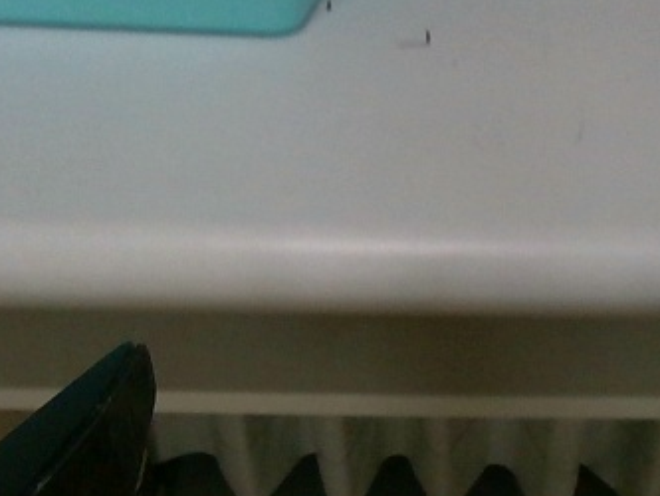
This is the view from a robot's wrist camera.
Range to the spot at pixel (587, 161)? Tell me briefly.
The spot at pixel (587, 161) sits 25.8 cm from the camera.

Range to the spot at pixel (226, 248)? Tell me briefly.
The spot at pixel (226, 248) sits 23.1 cm from the camera.

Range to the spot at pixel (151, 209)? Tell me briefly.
The spot at pixel (151, 209) sits 24.4 cm from the camera.

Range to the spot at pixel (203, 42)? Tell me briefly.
The spot at pixel (203, 42) sits 33.4 cm from the camera.

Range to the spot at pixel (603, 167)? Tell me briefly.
The spot at pixel (603, 167) sits 25.6 cm from the camera.

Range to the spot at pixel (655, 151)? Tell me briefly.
The spot at pixel (655, 151) sits 26.2 cm from the camera.

